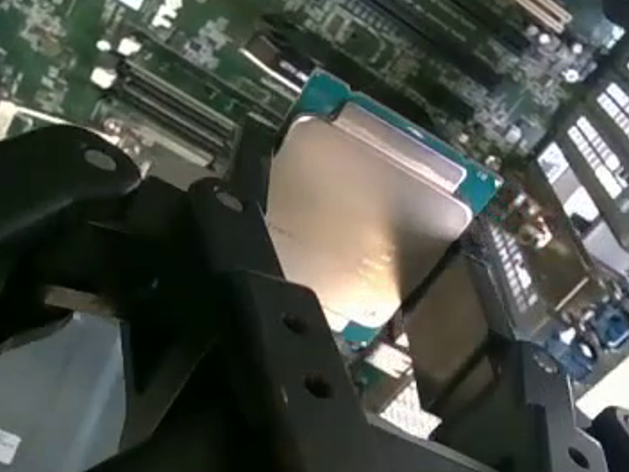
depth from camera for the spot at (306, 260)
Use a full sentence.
From the viewpoint of this photo, the spot at (306, 260) is 15.0 cm away.
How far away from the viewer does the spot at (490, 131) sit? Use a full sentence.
The image puts the spot at (490, 131) at a depth of 36.5 cm.
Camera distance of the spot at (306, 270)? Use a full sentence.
The range from the camera to the spot at (306, 270) is 15.1 cm.
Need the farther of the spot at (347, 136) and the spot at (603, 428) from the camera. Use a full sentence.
Out of the spot at (347, 136) and the spot at (603, 428), the one further from the camera is the spot at (347, 136).
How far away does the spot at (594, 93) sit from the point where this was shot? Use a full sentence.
Along the camera's viewing axis, the spot at (594, 93) is 34.6 cm out.
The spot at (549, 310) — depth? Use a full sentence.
The image puts the spot at (549, 310) at a depth of 29.5 cm.
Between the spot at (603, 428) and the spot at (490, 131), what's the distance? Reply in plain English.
Straight-line distance, the spot at (603, 428) to the spot at (490, 131): 27.0 cm.
